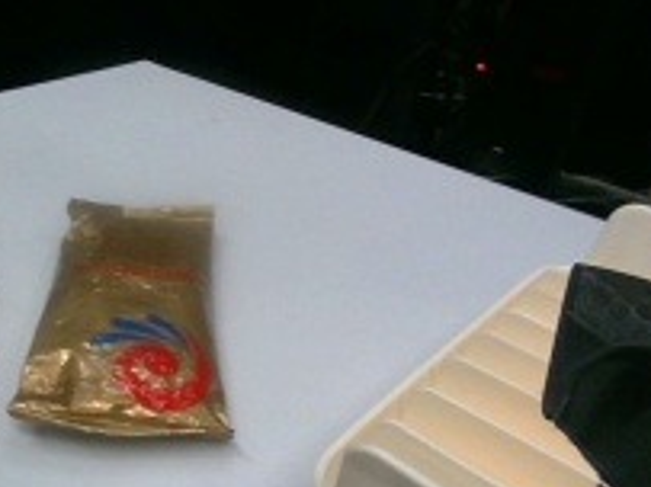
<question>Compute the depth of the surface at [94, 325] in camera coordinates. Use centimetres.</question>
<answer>31.7 centimetres</answer>
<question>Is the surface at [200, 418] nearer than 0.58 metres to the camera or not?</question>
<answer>yes</answer>
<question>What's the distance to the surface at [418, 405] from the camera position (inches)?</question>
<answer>10.3 inches</answer>
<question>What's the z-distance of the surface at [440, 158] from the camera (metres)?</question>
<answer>2.174 metres</answer>
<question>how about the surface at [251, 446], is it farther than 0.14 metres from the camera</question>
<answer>yes</answer>
